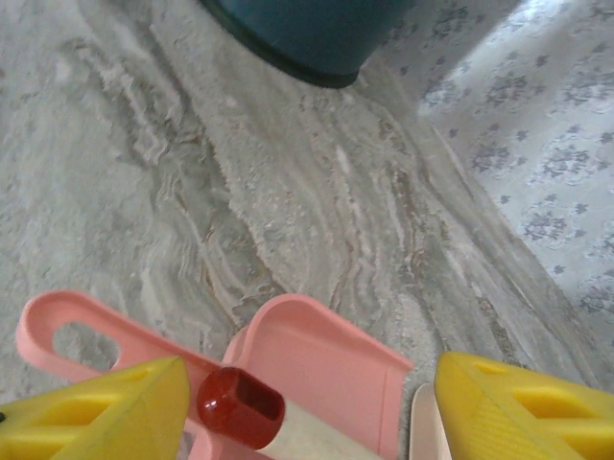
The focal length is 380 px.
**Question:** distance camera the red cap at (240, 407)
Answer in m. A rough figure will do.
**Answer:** 0.14

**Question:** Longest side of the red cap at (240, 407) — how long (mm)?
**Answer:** 35

